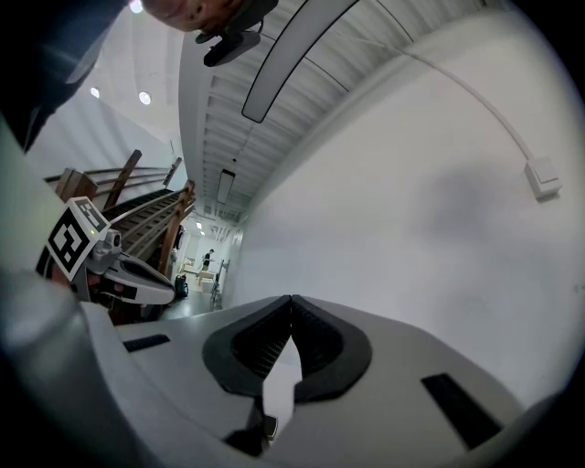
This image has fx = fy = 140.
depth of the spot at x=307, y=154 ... 4 feet
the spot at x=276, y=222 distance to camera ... 4 feet
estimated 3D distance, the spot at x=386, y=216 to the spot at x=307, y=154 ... 3 feet
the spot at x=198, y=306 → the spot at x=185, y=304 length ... 1 foot
